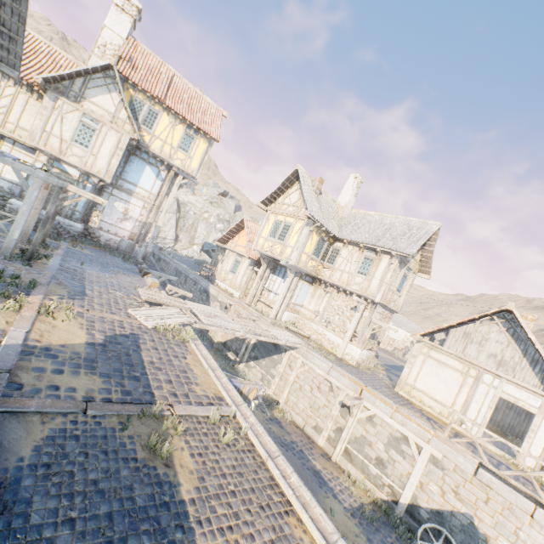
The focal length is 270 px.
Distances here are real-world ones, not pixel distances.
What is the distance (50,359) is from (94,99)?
54.0 ft

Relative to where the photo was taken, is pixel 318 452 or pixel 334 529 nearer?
pixel 334 529

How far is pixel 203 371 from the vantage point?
7137 millimetres

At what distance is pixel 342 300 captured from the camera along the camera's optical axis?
705 inches

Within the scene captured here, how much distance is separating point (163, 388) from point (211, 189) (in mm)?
60459

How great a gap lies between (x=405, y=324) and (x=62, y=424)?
39.8 m

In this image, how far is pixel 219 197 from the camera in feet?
198

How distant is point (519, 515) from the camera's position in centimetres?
819

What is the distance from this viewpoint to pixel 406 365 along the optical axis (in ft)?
47.1

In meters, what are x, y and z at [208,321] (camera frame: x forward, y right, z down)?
(10.71, -2.49, 1.96)

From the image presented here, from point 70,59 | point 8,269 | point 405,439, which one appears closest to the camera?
point 8,269

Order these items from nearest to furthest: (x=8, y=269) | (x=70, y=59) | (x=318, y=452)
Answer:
(x=8, y=269) < (x=318, y=452) < (x=70, y=59)

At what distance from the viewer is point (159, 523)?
3.12 m

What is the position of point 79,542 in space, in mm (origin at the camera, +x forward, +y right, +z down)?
(2635, -1865, 2622)

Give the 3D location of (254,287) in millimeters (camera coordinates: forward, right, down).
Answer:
(19828, -1270, 1146)

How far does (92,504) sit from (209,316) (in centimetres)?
856

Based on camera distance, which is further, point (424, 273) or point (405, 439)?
point (424, 273)

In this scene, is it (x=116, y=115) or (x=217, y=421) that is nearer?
(x=217, y=421)

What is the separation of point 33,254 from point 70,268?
4.48 feet

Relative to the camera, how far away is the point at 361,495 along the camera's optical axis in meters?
10.3

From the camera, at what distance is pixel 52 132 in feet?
48.0

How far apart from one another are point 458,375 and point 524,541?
593 centimetres

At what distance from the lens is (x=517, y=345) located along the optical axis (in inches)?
464
